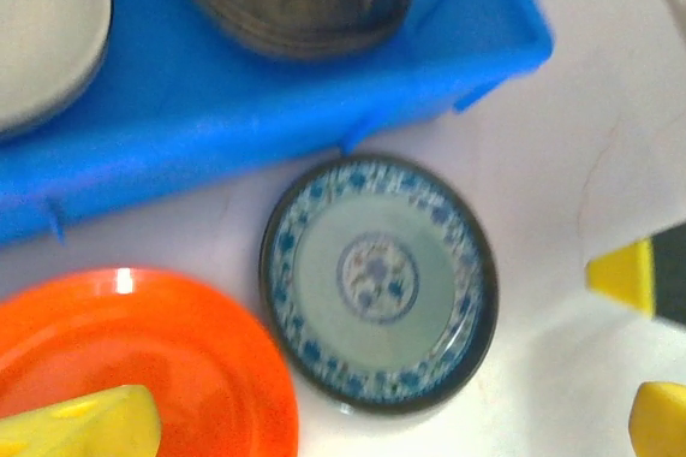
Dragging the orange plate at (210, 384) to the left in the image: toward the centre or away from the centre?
Away from the centre.
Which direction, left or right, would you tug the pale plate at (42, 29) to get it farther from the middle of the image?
Left.
